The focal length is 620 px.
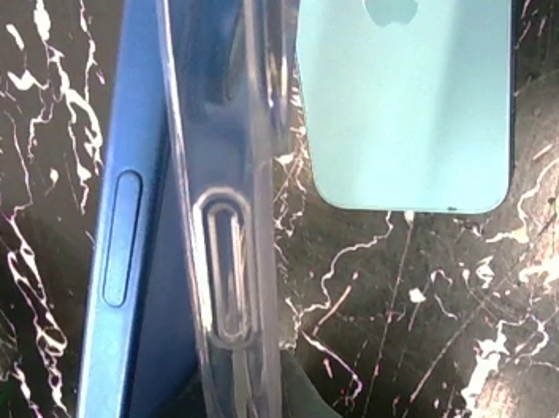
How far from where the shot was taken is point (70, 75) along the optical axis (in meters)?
0.280

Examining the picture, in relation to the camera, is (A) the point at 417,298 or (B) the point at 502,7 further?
(A) the point at 417,298

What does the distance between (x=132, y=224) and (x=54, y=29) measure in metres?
0.231

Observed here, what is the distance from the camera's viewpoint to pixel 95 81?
275 millimetres

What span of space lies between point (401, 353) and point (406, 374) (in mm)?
12

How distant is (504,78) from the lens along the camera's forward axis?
7.72 inches

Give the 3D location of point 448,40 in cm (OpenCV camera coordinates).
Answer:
(5.2, -5.1, 19.8)

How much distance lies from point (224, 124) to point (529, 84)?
0.520 feet

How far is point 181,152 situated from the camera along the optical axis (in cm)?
6.8

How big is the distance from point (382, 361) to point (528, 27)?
14.9 cm

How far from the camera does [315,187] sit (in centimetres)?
24.4

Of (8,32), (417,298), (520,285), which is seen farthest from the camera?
(8,32)

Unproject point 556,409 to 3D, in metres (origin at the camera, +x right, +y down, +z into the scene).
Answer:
(0.112, 0.081, 0.246)

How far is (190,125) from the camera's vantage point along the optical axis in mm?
67

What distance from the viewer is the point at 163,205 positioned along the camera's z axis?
0.236 ft

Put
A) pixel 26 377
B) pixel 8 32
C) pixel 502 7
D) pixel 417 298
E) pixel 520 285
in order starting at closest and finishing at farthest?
pixel 502 7, pixel 520 285, pixel 417 298, pixel 8 32, pixel 26 377

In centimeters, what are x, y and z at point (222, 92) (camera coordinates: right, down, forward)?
(-0.6, -1.2, 6.8)

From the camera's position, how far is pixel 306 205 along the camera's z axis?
0.256 metres

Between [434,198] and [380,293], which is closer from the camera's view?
[434,198]

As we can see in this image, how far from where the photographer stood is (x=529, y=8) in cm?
19.1
